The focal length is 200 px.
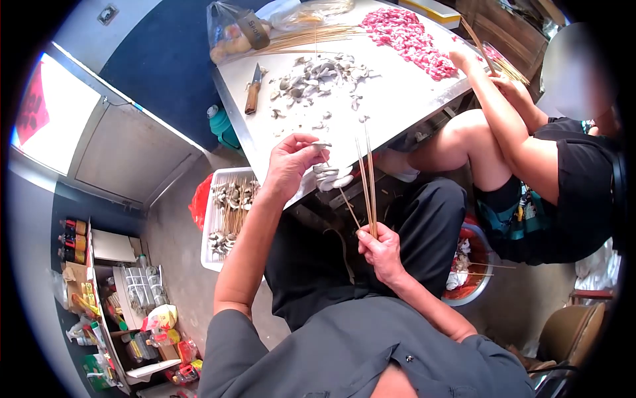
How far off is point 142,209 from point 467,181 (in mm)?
2084

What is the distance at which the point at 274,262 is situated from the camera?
45.1 centimetres

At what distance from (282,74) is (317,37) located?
0.675ft

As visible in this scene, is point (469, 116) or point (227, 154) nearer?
point (469, 116)

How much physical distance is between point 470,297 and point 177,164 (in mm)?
1664

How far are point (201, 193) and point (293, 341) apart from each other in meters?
0.789

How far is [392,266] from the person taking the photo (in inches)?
13.46

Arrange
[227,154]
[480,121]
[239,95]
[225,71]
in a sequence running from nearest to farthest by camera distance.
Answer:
[480,121] < [239,95] < [225,71] < [227,154]

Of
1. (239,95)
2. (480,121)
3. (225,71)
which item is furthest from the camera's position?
(225,71)

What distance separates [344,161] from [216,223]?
49.4cm

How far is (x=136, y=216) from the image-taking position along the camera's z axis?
3.700 feet

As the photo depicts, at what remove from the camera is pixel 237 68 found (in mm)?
595

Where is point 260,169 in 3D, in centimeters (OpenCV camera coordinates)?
(-12.9, -8.0, 45.1)

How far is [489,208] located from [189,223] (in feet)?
4.685

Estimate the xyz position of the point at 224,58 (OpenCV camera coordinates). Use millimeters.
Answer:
(-371, -587, 602)

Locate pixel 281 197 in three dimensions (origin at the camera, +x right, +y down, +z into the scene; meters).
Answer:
(-0.060, -0.011, 0.343)

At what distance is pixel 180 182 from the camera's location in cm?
116.5

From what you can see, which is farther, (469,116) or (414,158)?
(414,158)

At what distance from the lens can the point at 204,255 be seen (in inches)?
24.36

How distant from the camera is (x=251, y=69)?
567 millimetres

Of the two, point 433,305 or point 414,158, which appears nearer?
point 433,305

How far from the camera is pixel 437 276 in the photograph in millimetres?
361

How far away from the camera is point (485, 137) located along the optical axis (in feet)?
0.974
